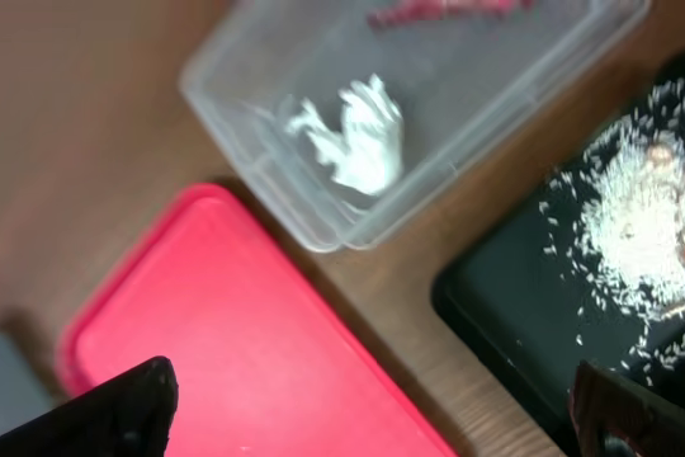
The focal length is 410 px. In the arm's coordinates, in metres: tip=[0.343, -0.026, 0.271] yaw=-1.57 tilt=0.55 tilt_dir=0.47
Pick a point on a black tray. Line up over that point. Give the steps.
Black tray: pixel (505, 304)
Where the gripper would land: (459, 284)
Gap right in the picture ~ 0.039 m
Gap up in the picture ~ -0.015 m
Picture right, in the arm's axes = (cos(yaw), sin(yaw)) = (cos(-1.57), sin(-1.57)) = (0.001, -1.000)
Picture up, in the arm's axes = (-sin(yaw), cos(yaw)) = (1.000, 0.001)
Move = gap right * picture right + gap up * picture up = 0.039 * (0.001, -1.000) + (-0.015) * (1.000, 0.001) = (-0.015, -0.039) m
Goal = tip + move = (0.343, -0.026) + (-0.015, -0.039) = (0.328, -0.065) m
Distance to move = sqrt((-0.015)**2 + (-0.039)**2) = 0.042 m
Lined up already (within 0.02 m)? 0.042 >= 0.02, so no
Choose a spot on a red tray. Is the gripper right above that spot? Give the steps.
Red tray: pixel (206, 302)
Where the gripper would land: (459, 284)
Gap right in the picture ~ -0.258 m
Gap up in the picture ~ -0.025 m
Picture right, in the arm's axes = (cos(yaw), sin(yaw)) = (cos(-1.57), sin(-1.57)) = (0.001, -1.000)
Picture up, in the arm's axes = (-sin(yaw), cos(yaw)) = (1.000, 0.001)
Move = gap right * picture right + gap up * picture up = -0.258 * (0.001, -1.000) + (-0.025) * (1.000, 0.001) = (-0.025, 0.258) m
Goal = tip + move = (0.343, -0.026) + (-0.025, 0.258) = (0.318, 0.232) m
Distance to move = sqrt((-0.025)**2 + 0.258**2) = 0.259 m
Lined up (within 0.02 m)? 0.259 >= 0.02, so no
